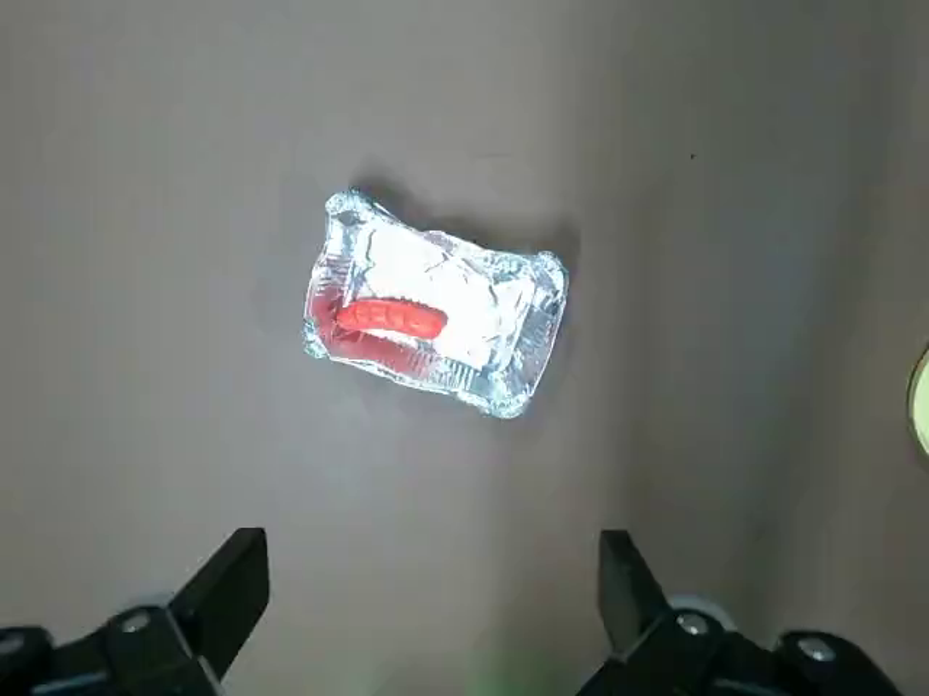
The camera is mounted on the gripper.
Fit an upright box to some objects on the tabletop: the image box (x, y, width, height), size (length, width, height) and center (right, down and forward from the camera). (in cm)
1. silver foil tray: [303, 190, 265, 228], [22.7, 15.3, 5.1], [-3.0, -3.9, 52.4] cm

